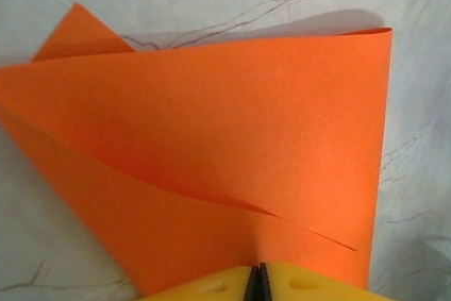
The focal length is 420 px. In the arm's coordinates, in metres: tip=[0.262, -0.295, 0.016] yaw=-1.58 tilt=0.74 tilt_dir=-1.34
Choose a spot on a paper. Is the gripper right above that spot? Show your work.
Paper: pixel (237, 135)
Going straight down, the gripper lands at: (252, 280)
Error right in the image ≈ -0.005 m
Error up in the image ≈ 0.036 m
Image right, in the arm's axes = (cos(yaw), sin(yaw)) = (cos(-1.58), sin(-1.58)) = (-0.009, -1.000)
Image up, in the arm's axes = (-sin(yaw), cos(yaw)) = (1.000, -0.009)
Move = error right × image right + error up × image up = -0.005 × (-0.009, -1.000) + 0.036 × (1.000, -0.009) = (0.036, 0.005) m
Goal = tip + move = (0.262, -0.295) + (0.036, 0.005) = (0.298, -0.290) m
Distance to move = √(0.036² + 0.005²) = 0.036 m
Lined up (within 0.02 m)? 0.036 ≥ 0.02, so no
